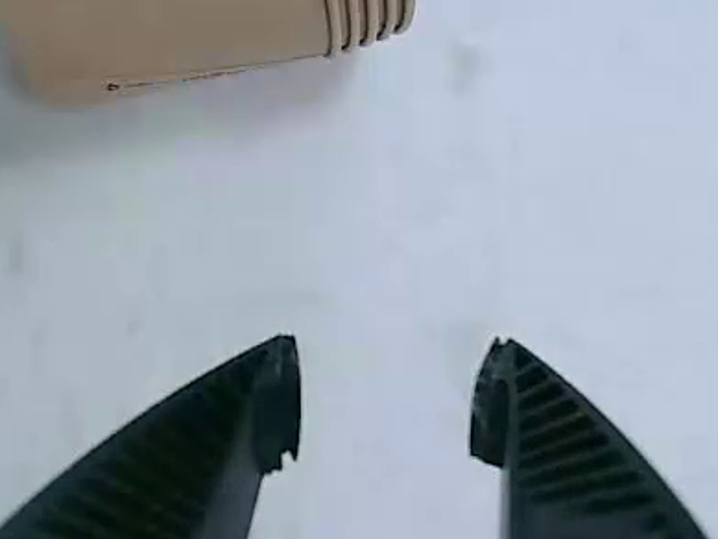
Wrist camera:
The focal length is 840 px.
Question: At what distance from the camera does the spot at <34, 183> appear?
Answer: 0.258 metres

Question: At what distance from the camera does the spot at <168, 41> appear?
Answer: 0.220 metres

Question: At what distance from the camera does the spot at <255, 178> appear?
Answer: 0.274 metres

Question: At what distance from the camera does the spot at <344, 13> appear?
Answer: 0.226 metres

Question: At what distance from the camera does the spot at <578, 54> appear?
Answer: 0.299 metres

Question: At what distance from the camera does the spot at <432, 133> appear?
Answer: 0.287 metres

